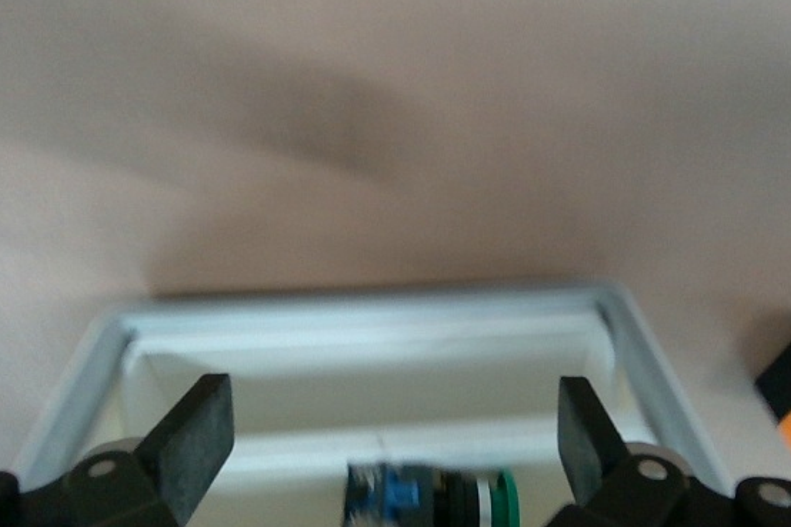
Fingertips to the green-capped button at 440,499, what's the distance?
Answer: Approximately 11.3 centimeters.
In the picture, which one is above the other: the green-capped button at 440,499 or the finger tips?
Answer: The finger tips.
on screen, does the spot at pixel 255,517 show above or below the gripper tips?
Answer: Below.
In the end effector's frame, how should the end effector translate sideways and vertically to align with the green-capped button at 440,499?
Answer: Right by 1.5 centimeters and down by 8.1 centimeters.
